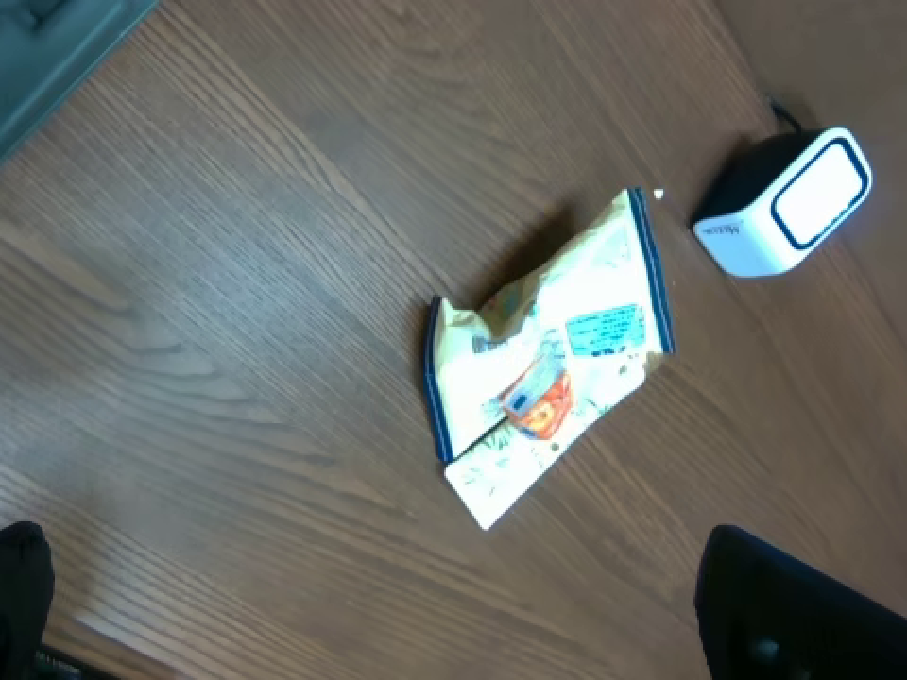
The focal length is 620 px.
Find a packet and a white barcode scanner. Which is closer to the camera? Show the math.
Packet: at (537, 359), depth ≈ 45.7 cm
White barcode scanner: at (792, 186), depth ≈ 52.8 cm
Compare the depths: 45.7 < 52.8
Closer: packet
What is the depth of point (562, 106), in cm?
50.3
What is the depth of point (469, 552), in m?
0.522
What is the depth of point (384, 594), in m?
0.492
